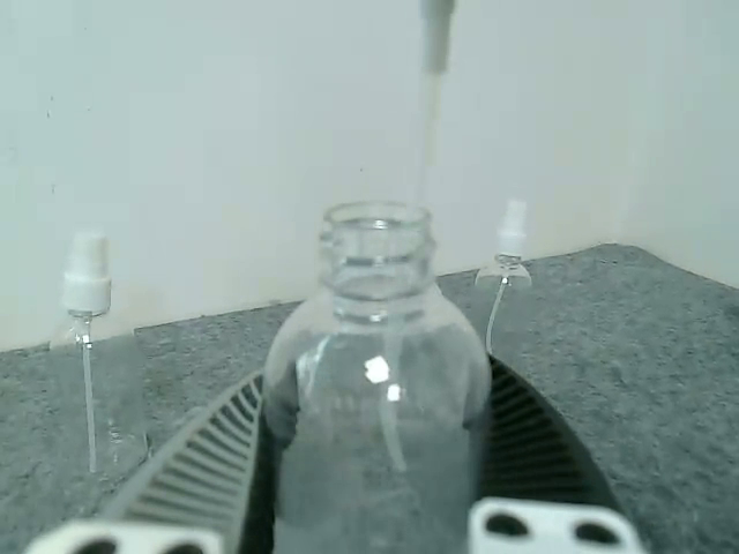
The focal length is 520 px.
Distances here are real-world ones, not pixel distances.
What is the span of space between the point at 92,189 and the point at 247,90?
14.5 cm

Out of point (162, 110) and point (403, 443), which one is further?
point (162, 110)

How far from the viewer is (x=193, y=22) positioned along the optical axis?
15.14 inches

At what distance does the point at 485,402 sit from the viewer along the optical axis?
0.110m

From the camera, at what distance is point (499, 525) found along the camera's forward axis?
7.3 cm

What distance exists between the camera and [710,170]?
627 millimetres

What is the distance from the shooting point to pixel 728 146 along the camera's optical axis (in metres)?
0.607

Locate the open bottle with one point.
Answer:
[379,347]

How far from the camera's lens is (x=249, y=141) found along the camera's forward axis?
1.467ft

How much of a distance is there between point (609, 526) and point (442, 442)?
0.117 feet

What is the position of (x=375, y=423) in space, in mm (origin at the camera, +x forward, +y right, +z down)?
(102, 3, 29)

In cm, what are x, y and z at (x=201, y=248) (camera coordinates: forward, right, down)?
(47.6, -14.3, -2.2)

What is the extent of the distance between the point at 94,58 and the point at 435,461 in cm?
38.3

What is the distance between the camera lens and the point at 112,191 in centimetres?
41.9

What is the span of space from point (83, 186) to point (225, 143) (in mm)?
114

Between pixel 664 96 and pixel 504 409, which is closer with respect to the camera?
pixel 504 409

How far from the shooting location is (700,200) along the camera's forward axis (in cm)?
64.3
